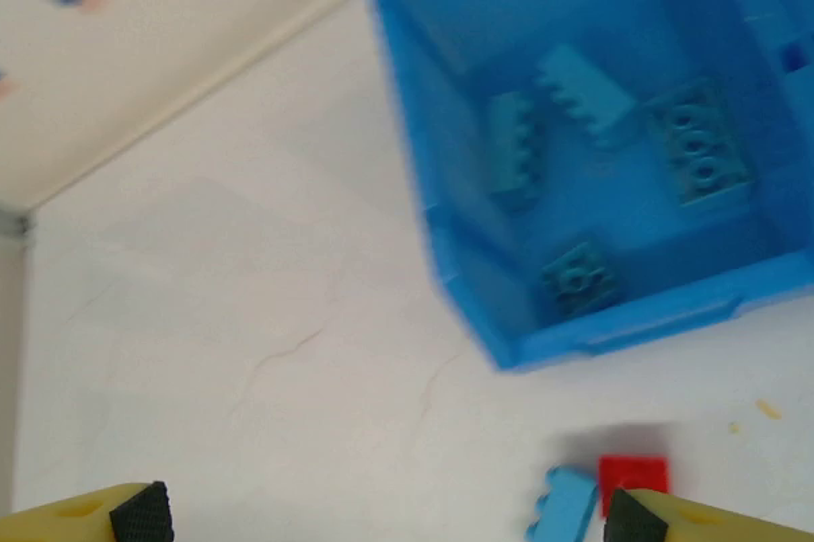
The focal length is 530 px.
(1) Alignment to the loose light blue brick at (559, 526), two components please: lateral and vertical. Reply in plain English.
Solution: That's 9 centimeters right and 14 centimeters down.
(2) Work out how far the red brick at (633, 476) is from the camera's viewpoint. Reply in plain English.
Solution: Roughly 26 centimeters from the viewpoint.
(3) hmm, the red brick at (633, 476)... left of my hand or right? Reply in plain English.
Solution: Going by the photo, right.
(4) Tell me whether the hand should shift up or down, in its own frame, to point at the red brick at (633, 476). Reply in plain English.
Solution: Move down.
